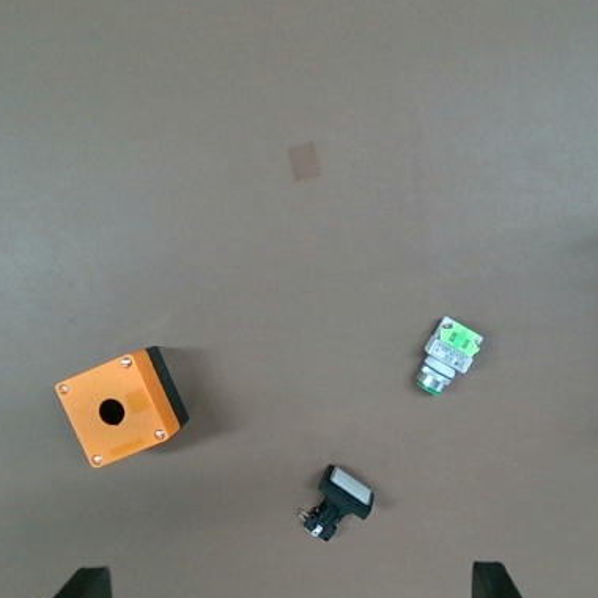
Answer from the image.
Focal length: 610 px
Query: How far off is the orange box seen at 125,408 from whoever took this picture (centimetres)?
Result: Its depth is about 49.1 cm.
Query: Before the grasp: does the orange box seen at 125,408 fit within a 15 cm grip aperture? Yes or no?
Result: yes
